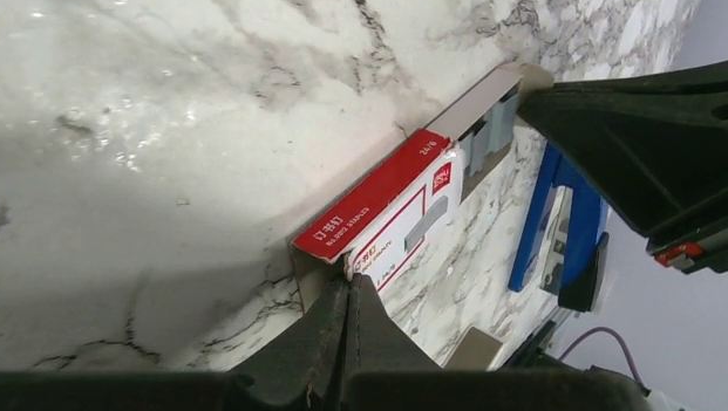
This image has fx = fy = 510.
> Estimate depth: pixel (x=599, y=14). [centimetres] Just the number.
31.3
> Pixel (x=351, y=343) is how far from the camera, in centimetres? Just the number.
9.2
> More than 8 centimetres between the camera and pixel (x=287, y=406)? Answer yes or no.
No
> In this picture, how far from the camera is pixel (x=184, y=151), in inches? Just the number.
4.2
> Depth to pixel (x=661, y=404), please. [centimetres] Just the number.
50.1
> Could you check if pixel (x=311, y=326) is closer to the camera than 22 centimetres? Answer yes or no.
Yes
